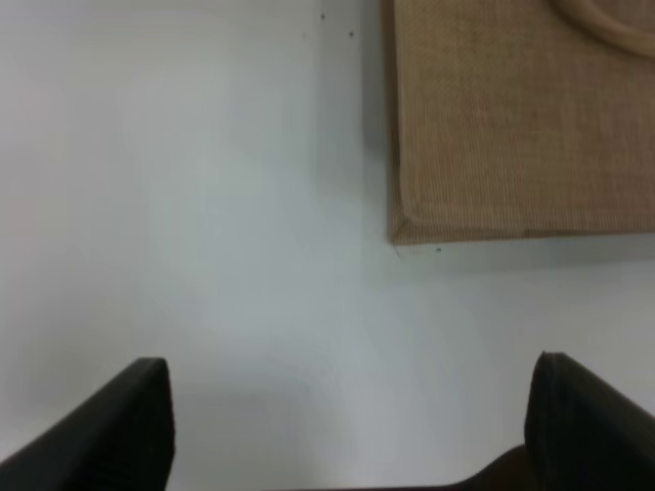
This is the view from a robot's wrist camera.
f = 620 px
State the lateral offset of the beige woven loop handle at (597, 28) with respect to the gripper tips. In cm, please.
16.1 cm right to line up with the beige woven loop handle at (597, 28).
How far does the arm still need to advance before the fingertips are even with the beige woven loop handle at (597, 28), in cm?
30.5 cm along the approach axis.
